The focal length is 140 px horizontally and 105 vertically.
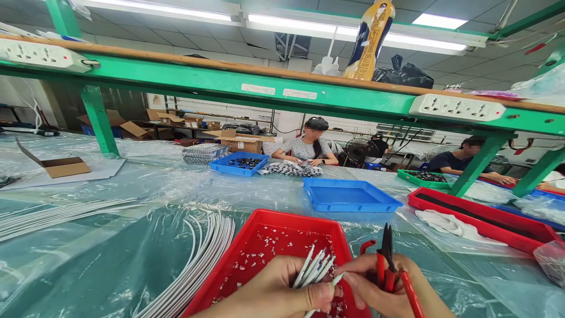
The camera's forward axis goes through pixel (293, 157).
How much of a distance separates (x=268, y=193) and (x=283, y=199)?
7.5 centimetres

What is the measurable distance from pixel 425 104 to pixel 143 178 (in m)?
1.010

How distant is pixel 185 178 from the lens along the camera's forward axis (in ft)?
1.820

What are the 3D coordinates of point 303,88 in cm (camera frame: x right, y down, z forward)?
(2.3, -20.3, 30.5)

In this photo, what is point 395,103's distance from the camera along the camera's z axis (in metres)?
0.313

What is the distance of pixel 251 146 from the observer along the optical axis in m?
1.154

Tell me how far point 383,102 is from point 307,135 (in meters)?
0.853

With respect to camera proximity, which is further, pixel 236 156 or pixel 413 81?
pixel 236 156

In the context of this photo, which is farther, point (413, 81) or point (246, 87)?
point (413, 81)

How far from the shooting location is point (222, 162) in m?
0.823

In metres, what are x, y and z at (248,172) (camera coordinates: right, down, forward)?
(-0.237, 0.104, 0.737)

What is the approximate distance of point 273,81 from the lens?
0.986ft

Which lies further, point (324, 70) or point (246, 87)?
point (324, 70)

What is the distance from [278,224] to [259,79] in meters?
0.500

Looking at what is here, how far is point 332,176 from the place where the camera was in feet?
2.947

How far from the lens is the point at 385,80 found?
358mm

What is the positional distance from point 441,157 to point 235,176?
2.017 metres

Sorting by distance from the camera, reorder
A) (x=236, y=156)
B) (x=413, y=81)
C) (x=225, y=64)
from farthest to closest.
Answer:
(x=236, y=156), (x=413, y=81), (x=225, y=64)

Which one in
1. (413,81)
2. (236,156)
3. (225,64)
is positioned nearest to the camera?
(225,64)

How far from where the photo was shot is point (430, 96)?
0.282 metres

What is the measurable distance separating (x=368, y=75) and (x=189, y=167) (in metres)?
0.910

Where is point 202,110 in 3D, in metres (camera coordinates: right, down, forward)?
(-2.031, -1.421, 3.078)

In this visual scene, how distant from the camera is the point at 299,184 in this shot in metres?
0.707
